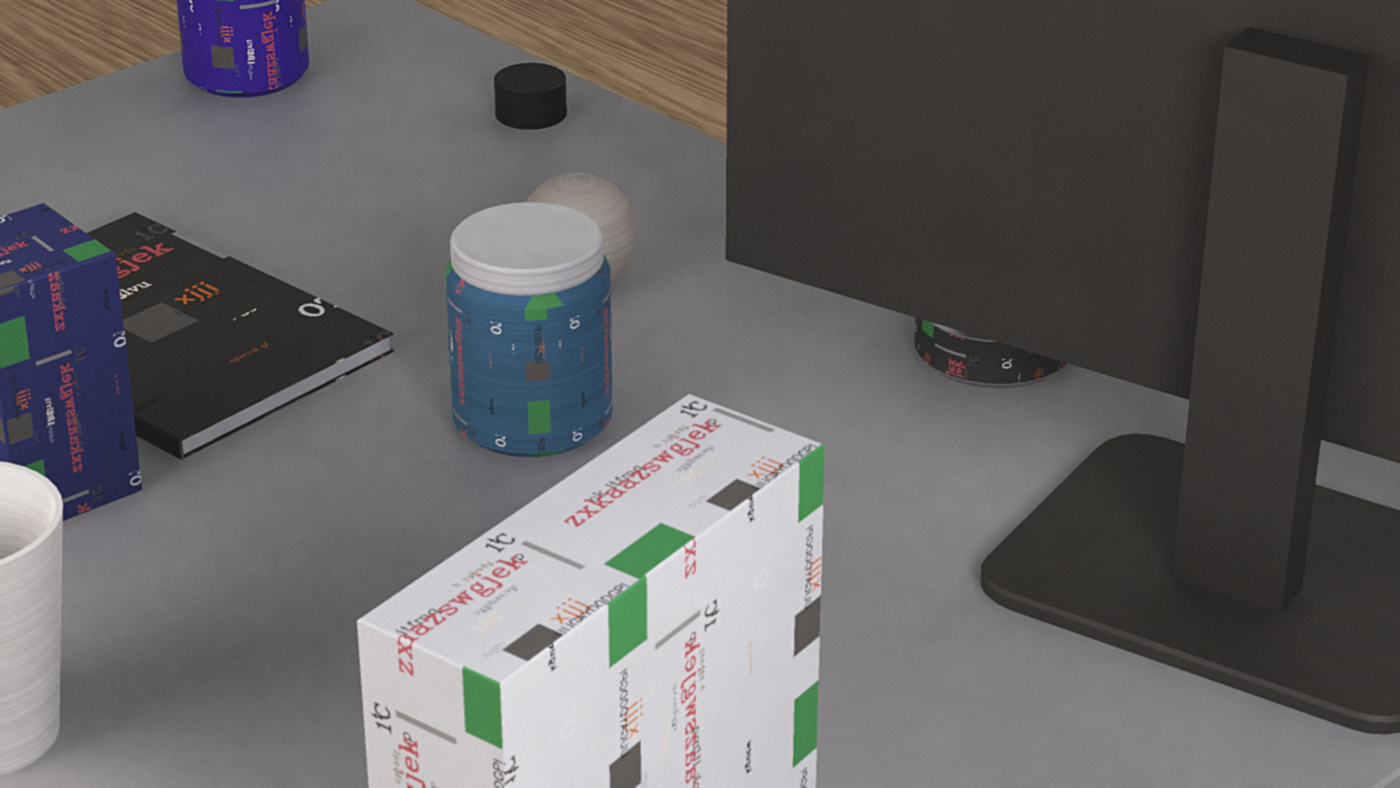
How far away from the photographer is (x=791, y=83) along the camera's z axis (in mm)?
1405

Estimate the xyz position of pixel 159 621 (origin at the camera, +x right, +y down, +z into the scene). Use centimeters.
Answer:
(-25.1, 10.6, 135.9)

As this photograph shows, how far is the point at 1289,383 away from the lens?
1291mm

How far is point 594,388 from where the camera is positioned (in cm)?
147.6

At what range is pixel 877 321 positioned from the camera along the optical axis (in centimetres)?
160.7

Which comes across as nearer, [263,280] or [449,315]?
[449,315]

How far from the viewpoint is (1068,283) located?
1.366m

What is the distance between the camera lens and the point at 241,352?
1553 millimetres

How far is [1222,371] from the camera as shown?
51.50 inches

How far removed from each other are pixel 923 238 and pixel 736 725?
0.400m

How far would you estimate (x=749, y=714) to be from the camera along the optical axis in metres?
1.071

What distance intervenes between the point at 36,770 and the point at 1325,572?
59.7 centimetres

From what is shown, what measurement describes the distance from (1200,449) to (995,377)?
0.717 feet

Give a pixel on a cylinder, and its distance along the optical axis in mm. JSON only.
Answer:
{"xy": [530, 96], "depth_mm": 1806}

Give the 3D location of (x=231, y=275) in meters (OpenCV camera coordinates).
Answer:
(-0.261, -0.066, 1.628)

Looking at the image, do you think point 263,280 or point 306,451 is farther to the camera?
point 263,280

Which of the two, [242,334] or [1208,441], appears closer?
[1208,441]

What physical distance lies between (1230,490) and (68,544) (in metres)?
0.554
